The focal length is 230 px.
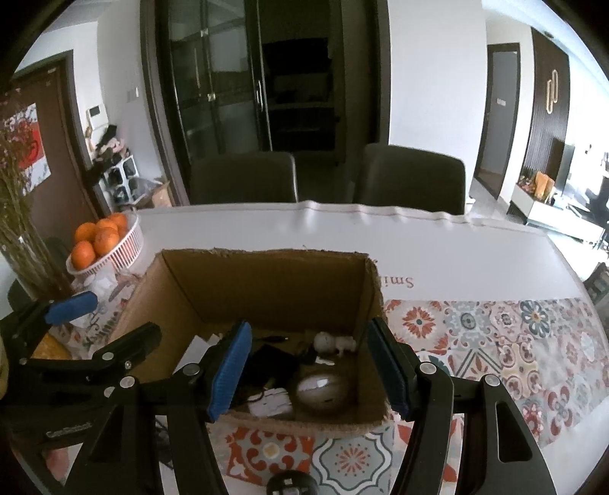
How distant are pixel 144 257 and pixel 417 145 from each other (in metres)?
1.401

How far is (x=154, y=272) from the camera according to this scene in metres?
0.221

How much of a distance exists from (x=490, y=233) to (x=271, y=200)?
0.612 metres

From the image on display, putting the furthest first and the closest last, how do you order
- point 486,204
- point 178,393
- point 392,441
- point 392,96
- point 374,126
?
point 486,204, point 374,126, point 392,96, point 392,441, point 178,393

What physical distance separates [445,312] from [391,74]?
1.221 meters

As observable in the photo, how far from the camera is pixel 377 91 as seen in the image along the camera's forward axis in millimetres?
1033

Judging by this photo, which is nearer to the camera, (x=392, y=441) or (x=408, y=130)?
(x=392, y=441)

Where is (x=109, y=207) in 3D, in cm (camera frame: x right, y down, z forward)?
(-168.5, -46.6, 142.2)

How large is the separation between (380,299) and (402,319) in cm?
18.6

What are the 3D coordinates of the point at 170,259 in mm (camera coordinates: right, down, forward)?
(-158, -3, 237)

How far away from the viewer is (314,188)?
1.696 m

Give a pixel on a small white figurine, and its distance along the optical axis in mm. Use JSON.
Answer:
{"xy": [335, 342], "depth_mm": 272}

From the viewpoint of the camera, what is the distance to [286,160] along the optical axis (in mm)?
603

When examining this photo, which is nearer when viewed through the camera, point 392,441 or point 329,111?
point 392,441

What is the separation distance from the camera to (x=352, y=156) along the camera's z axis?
147.6 centimetres

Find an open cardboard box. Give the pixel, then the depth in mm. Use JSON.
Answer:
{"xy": [274, 281], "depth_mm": 241}

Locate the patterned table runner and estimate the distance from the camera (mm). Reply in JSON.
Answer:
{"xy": [495, 342], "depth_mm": 269}

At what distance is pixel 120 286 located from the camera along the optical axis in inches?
12.45

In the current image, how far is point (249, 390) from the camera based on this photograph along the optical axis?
233mm

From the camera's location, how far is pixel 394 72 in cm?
86.9
